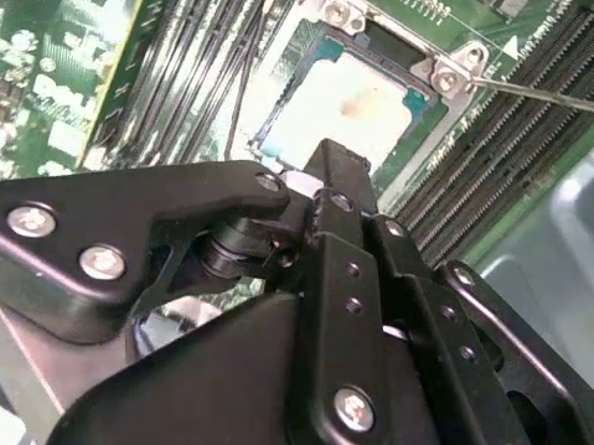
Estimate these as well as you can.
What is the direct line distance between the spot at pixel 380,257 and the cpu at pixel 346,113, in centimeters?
Around 8.2 centimeters.
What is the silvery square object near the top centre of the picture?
It is a computer processor sitting in its socket on a circuit board.
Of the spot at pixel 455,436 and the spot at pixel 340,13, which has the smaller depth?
The spot at pixel 455,436 is nearer.
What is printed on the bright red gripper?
The gripper is black, not red, and no printing is visible on it.
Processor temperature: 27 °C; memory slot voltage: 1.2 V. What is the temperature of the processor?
The processor's temperature is 27 °C.
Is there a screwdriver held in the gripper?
No, there isn't.
